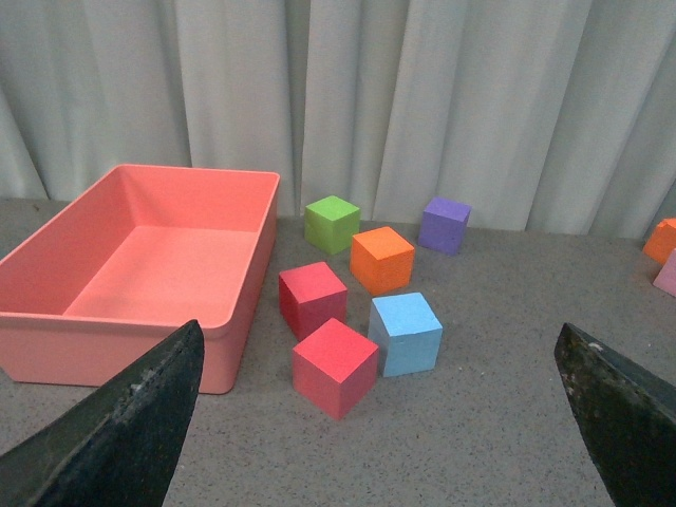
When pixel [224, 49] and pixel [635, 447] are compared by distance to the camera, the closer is pixel [635, 447].
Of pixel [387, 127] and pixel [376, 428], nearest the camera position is pixel [376, 428].
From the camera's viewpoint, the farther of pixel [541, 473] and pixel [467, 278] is pixel [467, 278].
